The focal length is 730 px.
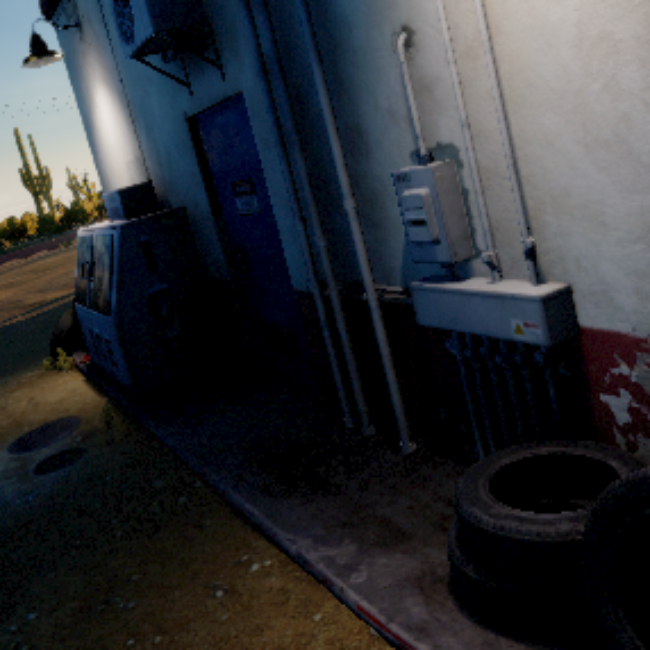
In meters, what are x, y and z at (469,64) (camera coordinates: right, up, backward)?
(0.54, 1.03, -2.93)

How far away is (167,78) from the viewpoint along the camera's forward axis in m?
5.69

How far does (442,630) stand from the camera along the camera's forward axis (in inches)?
107

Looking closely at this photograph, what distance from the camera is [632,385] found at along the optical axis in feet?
9.29

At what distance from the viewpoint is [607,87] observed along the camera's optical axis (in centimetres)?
247

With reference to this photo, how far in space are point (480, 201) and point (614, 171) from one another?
1.96 feet

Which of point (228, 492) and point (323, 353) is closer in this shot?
point (228, 492)

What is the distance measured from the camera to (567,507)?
3.12m

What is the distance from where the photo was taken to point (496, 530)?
2.56m

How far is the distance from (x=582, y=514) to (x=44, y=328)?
11742 mm

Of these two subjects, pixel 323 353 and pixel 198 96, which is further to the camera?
pixel 198 96

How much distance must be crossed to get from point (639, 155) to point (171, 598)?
8.72ft

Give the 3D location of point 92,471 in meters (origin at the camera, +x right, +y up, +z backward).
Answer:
(-1.71, -1.06, -5.13)

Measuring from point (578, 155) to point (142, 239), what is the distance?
4.24 meters

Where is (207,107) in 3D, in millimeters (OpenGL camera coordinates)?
(-885, 1609, -5225)

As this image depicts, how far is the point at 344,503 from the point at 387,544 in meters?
0.47

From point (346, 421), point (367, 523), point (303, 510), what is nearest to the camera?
point (367, 523)

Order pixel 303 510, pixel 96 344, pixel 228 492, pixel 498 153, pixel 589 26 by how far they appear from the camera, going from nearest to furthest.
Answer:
pixel 589 26 → pixel 498 153 → pixel 303 510 → pixel 228 492 → pixel 96 344

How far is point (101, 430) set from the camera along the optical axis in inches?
237

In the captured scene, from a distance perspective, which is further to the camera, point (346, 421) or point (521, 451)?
point (346, 421)

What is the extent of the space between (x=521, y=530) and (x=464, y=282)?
3.77ft

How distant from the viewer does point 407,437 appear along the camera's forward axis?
4.11 meters

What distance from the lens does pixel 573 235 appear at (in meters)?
2.81
